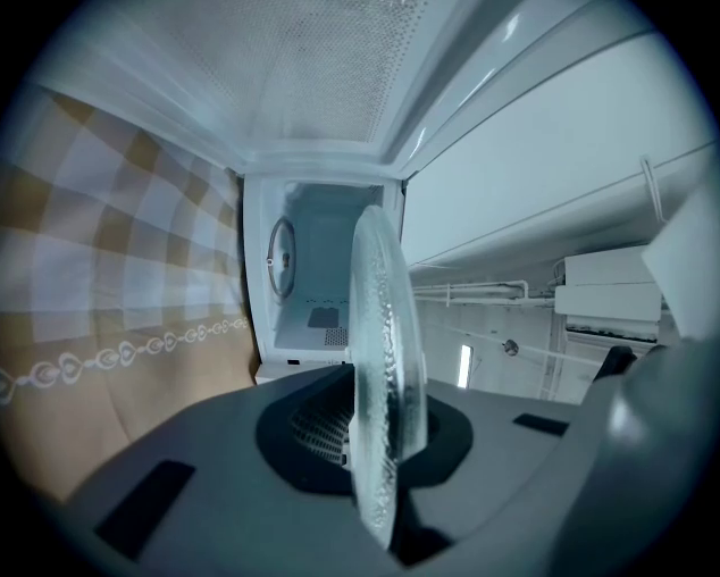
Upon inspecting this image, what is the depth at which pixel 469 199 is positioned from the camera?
2.538 ft

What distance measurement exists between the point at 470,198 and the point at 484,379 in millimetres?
3387

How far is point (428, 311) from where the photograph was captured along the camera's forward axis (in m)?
4.825

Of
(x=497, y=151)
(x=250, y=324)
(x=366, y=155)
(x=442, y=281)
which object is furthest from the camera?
(x=442, y=281)

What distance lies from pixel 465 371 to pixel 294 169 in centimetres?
303.2

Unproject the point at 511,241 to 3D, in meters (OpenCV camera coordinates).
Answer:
(1.478, -0.455, 1.318)

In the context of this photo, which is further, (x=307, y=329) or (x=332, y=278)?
(x=332, y=278)

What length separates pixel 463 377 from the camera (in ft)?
7.365

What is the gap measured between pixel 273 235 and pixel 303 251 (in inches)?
7.93

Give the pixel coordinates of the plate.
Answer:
[383,373]

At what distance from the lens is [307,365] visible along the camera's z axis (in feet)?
0.998

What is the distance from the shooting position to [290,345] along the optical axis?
29.8cm

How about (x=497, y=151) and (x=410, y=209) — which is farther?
(x=497, y=151)

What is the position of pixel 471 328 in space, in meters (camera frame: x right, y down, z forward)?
(2.329, 0.848, 3.165)

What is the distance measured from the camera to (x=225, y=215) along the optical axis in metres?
0.191

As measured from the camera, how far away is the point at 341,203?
17.42 inches

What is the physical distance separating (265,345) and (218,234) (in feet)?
0.666

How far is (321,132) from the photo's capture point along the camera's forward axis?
12.3 centimetres
